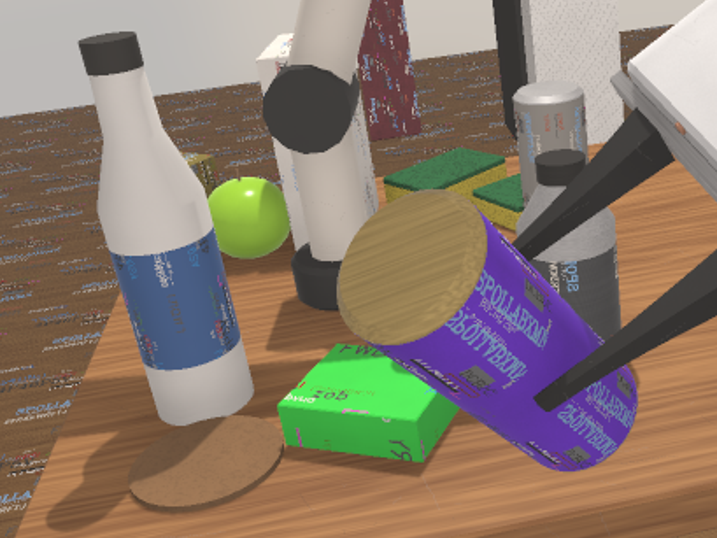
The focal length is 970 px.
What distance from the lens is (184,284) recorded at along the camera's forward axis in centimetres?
58.2

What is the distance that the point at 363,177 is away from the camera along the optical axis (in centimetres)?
84.9

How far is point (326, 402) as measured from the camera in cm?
55.9

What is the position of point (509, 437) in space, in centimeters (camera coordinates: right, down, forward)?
(5.4, 6.1, 34.5)

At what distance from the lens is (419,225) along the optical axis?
0.294 m

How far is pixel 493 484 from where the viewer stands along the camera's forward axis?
0.507 m

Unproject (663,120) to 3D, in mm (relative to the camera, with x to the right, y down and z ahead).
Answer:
(109, -54, 336)

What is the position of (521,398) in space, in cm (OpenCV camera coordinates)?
(5.4, 4.3, 31.5)

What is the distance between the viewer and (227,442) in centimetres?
58.6

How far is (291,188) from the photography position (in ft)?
2.702

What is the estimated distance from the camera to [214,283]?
0.596 m

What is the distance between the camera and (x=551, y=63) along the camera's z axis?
267.4cm

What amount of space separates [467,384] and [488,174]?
0.609m
